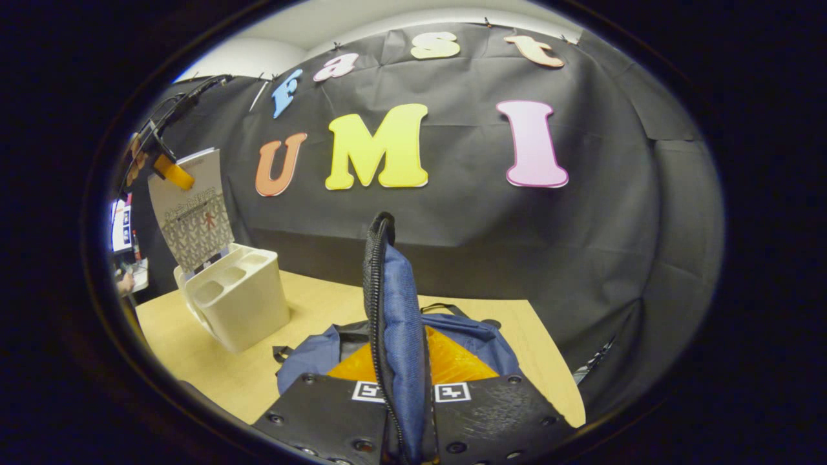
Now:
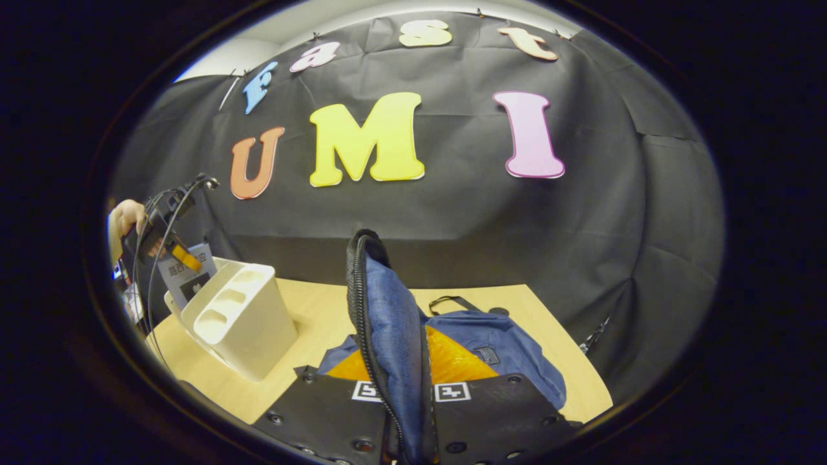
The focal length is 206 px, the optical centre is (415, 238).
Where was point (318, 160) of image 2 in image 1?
[333, 165]
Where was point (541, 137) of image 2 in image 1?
[544, 145]
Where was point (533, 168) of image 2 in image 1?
[535, 177]
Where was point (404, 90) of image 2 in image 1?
[413, 102]
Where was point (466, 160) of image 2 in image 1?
[468, 169]
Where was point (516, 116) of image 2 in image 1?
[518, 125]
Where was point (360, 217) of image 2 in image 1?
[366, 220]
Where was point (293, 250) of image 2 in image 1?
[303, 247]
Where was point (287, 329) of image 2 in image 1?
[280, 314]
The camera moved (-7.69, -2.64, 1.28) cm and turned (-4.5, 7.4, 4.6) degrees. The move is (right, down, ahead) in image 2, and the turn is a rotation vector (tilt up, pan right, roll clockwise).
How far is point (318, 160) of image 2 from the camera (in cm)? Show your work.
Same point in image 1: (333, 165)
Lens distortion: too large to triangulate
Depth by eye ~ 54.7 cm
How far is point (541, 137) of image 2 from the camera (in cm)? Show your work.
Same point in image 1: (544, 145)
Lens distortion: too large to triangulate
Depth by eye ~ 40.3 cm
